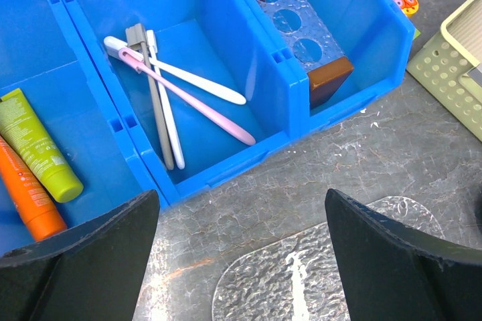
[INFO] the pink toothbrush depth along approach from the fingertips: 224 millimeters.
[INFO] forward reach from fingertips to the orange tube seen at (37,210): 60 millimeters.
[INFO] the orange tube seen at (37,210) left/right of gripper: Left.
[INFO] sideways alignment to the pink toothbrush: Left 130 millimeters.
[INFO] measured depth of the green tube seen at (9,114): 314 millimeters.
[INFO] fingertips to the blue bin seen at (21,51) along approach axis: 208 millimeters.
